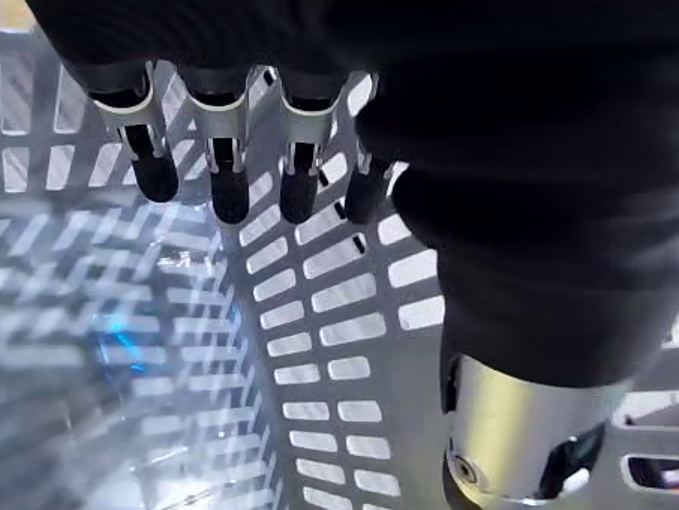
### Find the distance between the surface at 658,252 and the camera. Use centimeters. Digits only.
7.4

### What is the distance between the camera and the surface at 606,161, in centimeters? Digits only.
6.4

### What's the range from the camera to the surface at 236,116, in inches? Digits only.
5.3

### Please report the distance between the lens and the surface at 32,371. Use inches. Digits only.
9.0

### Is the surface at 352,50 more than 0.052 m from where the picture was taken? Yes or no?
yes

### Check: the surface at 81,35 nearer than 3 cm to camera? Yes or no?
no

